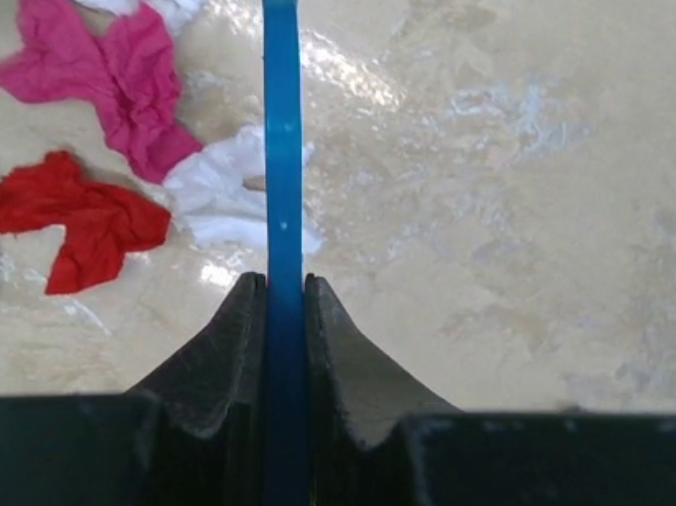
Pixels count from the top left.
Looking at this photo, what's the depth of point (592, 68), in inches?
Maybe 13.2 in.
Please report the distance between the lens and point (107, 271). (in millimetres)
About 297 mm.
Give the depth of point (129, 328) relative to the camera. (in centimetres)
Its depth is about 31.7 cm.
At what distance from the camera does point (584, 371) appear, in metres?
That's 0.390 m.
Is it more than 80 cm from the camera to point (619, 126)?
no
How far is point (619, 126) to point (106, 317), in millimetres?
That's roughly 282 mm.
